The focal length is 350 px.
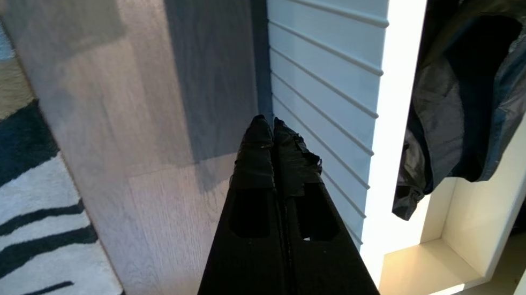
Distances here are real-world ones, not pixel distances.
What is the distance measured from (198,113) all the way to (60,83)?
0.216m

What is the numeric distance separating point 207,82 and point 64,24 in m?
0.220

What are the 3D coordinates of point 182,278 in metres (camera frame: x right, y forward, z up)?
(-0.179, 0.752, -0.291)

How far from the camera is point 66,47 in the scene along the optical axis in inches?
18.47

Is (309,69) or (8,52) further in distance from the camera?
(8,52)

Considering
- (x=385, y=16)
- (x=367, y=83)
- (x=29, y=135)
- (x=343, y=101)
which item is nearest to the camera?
(x=385, y=16)

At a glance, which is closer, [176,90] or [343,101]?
[343,101]

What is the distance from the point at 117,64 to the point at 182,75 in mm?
99

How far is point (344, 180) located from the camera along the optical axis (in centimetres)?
21.4

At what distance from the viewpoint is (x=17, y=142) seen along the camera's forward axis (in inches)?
19.53

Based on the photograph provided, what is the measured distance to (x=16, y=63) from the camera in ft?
1.483

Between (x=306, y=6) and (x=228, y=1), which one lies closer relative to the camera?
(x=306, y=6)

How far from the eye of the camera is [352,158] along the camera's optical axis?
200 millimetres

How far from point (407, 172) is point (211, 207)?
497mm

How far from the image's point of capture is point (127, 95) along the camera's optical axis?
0.530 meters

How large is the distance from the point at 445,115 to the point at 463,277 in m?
0.274

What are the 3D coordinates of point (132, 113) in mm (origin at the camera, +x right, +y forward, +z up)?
(-211, 545, 55)

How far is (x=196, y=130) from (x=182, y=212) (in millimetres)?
178

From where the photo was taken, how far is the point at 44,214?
0.564 m

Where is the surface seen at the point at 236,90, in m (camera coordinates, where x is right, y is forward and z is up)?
(-0.045, 0.589, 0.096)

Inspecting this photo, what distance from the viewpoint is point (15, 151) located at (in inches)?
19.76

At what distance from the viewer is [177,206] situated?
0.657 meters

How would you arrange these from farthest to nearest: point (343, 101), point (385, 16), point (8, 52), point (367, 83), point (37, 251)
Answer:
point (37, 251), point (8, 52), point (343, 101), point (367, 83), point (385, 16)
